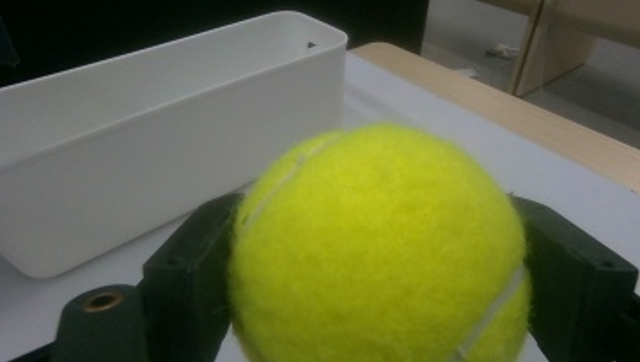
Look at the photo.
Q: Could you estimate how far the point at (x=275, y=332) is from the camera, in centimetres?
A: 7.2 centimetres.
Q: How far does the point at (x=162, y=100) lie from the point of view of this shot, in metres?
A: 0.329 metres.
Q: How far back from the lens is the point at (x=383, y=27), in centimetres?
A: 142.3 centimetres.
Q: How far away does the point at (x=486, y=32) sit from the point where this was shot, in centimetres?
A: 218.7 centimetres.
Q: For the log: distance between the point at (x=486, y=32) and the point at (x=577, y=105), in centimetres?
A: 80.5 centimetres.
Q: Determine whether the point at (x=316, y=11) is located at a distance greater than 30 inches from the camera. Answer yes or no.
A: Yes.
